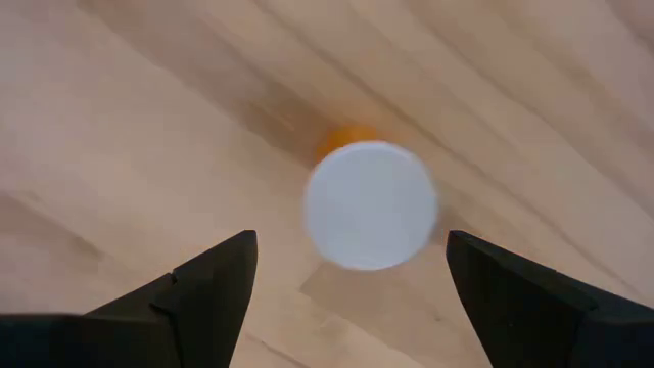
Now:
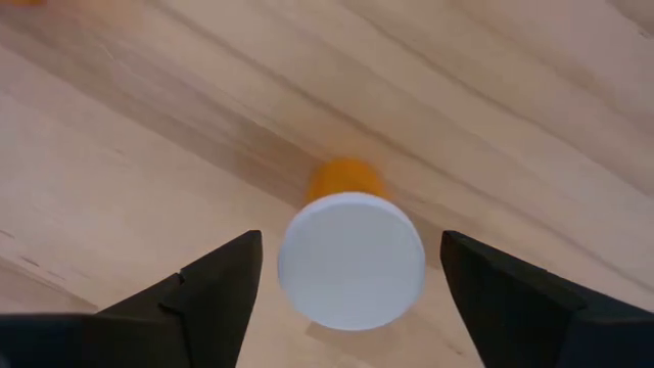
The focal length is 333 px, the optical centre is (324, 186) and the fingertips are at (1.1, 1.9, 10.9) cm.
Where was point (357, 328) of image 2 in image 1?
[367, 268]
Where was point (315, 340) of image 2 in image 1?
[306, 298]
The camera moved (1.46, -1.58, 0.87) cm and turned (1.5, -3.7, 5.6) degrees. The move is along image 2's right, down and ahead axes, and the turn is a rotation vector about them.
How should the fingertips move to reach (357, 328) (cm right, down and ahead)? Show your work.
Match in image 1: (367, 268)
Lens distortion: small
Corrected for the turn = (367, 268) rotated by (-1.5, 3.7, -5.6) degrees = (398, 273)
Parallax in y = 273 - 328 = -55 px
Pixels from centre = 273 - 186 = 87 px
Depth = (focal length · move down - pixels from centre · move ahead) / parallax = (333 · (-1.58) - 87 · 0.87) / (-55) = (-526.14 - 75.69) / (-55) = -601.83 / (-55) = 10.9 cm
Right of the camera = (x - centre x) · depth / focal length = (357 - 324) · 10.9 / 333 = 1.1 cm
Down from the camera = (y - centre y) · depth / focal length = (328 - 186) · 10.9 / 333 = 4.6 cm
From the fingertips = (right, down, depth) - fingertips = (1.1, 4.6, 10.9) - (1.1, 1.9, 10.9) = (0.0, 2.7, 0.0) cm
Between the fingers? no
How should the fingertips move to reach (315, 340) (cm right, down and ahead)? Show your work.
Match in image 1: (306, 298)
Lens distortion: small
Corrected for the turn = (306, 298) rotated by (-1.5, 3.7, -5.6) degrees = (339, 308)
Parallax in y = 308 - 340 = -32 px
Pixels from centre = 308 - 186 = 122 px
Depth = (focal length · move down - pixels from centre · move ahead) / parallax = (333 · (-1.58) - 122 · 0.87) / (-32) = (-526.14 - 106.14) / (-32) = -632.28 / (-32) = 19.8 cm
Right of the camera ≈ -0.6 cm
Down from the camera ≈ 9.3 cm
From the fingertips = (right, down, depth) - fingertips = (-0.6, 9.3, 19.8) - (1.1, 1.9, 10.9) = (-1.7, 7.4, 8.9) cm
Between the fingers? no
